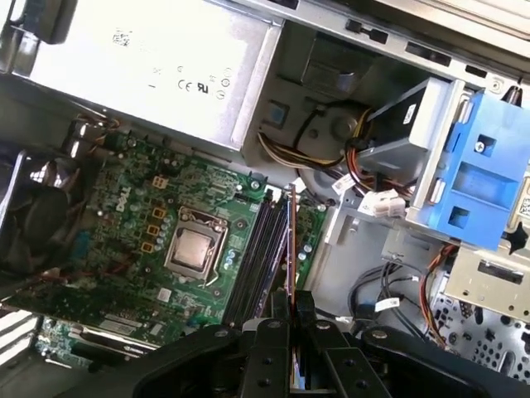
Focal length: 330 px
How wide do my fingers need to spread to hold the CPU socket in metres? Return JSON. -> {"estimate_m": 0.050}
What's the camera's distance to the CPU socket in metres? Return JSON. -> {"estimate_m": 0.333}
please estimate depth for the board located at column 117, row 288
Use metres. Return JSON. -> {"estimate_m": 0.338}
